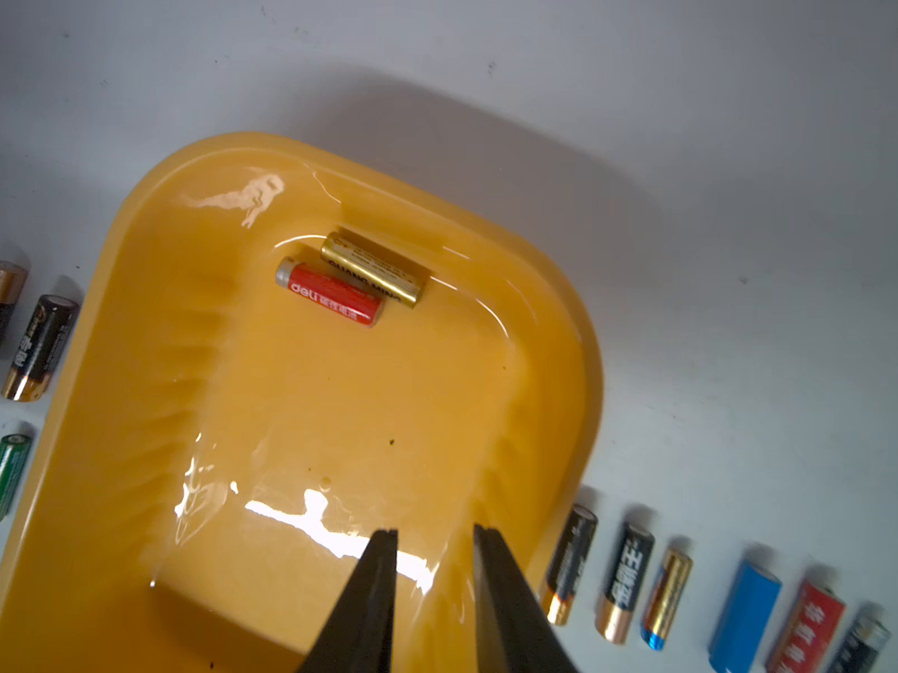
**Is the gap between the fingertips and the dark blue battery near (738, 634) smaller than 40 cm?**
Yes

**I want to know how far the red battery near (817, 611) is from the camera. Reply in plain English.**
In this image, the depth of the red battery near (817, 611) is roughly 16.9 cm.

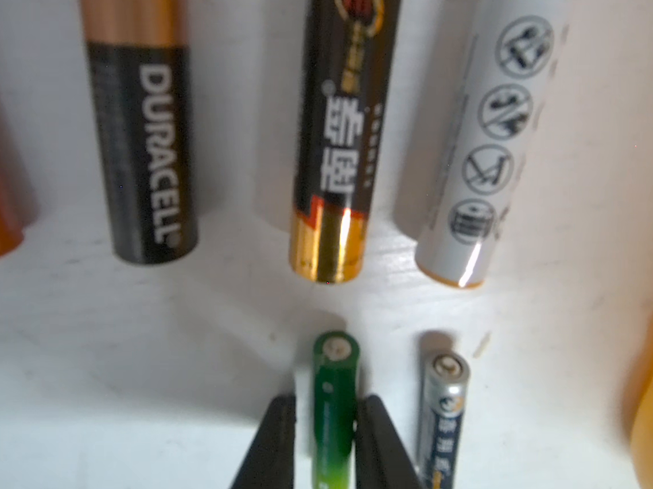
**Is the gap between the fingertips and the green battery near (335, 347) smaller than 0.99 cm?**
No

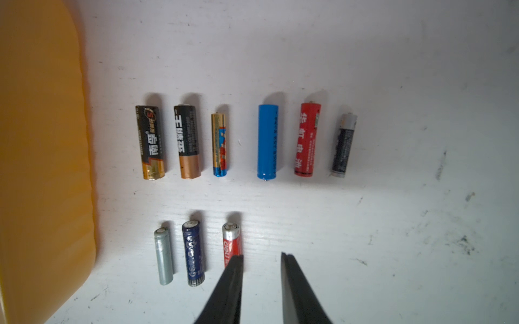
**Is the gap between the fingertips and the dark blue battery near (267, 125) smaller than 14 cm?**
Yes

